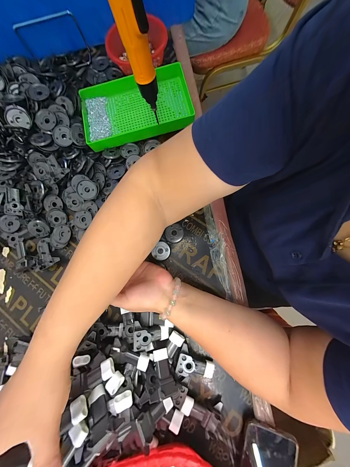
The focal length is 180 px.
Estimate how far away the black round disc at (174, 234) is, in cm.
36.7
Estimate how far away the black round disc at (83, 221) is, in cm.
38.4
